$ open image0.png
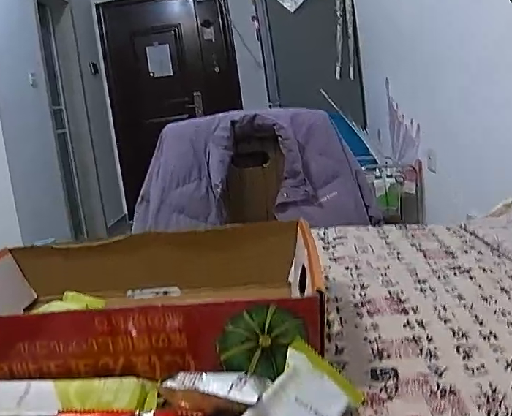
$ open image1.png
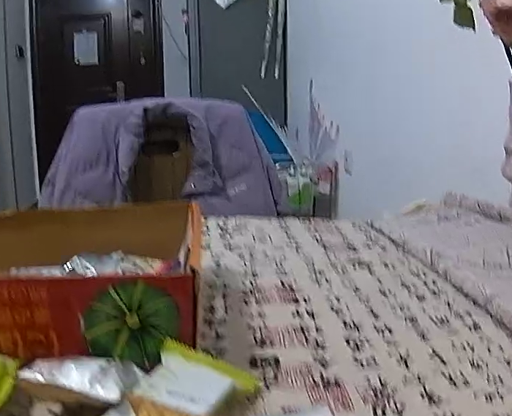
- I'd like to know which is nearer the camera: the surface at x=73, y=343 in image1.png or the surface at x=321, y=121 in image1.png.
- The surface at x=73, y=343 in image1.png is in front.
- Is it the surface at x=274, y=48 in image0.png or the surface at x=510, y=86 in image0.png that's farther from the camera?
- The surface at x=274, y=48 in image0.png, I'd say.
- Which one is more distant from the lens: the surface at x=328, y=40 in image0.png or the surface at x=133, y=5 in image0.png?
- The surface at x=133, y=5 in image0.png is the farther one.
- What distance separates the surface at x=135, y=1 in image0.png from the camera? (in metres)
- The camera is 4.71 metres from the surface at x=135, y=1 in image0.png.
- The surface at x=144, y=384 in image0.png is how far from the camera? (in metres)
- The depth is 0.33 metres.
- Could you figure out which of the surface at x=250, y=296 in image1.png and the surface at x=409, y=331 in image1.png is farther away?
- I think the surface at x=250, y=296 in image1.png.
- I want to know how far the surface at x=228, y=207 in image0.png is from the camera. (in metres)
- I'd say 1.37 metres.
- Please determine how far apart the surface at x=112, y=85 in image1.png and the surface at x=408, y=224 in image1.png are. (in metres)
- The distance is about 4.38 metres.
